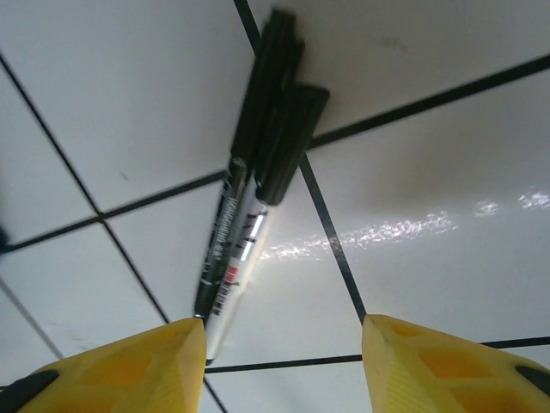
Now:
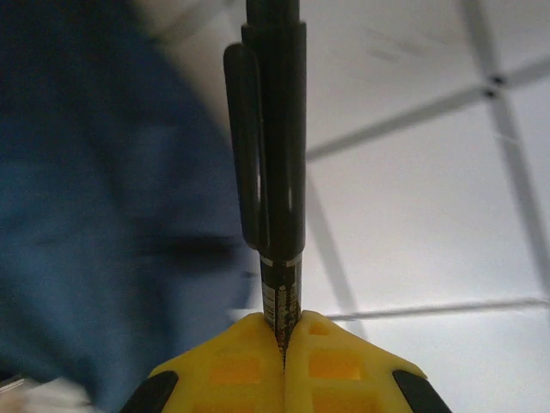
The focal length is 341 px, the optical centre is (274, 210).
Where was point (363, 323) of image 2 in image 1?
[115, 221]
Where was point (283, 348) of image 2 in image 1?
on the gripper
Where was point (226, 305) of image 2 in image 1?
out of view
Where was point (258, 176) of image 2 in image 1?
moved
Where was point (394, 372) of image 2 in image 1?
on the gripper
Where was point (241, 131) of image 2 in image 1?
on the gripper
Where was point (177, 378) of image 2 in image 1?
on the gripper
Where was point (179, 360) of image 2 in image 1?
on the gripper
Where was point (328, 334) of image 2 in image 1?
on the gripper
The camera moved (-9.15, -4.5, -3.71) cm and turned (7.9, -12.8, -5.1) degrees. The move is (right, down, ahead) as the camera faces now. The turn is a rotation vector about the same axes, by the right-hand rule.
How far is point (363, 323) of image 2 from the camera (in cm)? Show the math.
In image 1: (115, 221)
Lens distortion: small
Without the rotation = (115, 221) rotated by (-7.9, 12.8, 5.1) degrees = (197, 256)
Parallax in x = 197 - 363 = -166 px
Pixels from centre = 197 - 274 = -77 px
Depth = (focal length · move right - pixels from centre · move ahead) / parallax = (341 · (-9.15) - (-77) · (-3.71)) / (-166) = (-3120.15 - 285.67) / (-166) = -3405.82 / (-166) = 20.5 cm
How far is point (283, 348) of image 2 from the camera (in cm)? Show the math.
In image 1: it moves with the camera, so can't triangulate
Estimated depth ≈ 7.2 cm
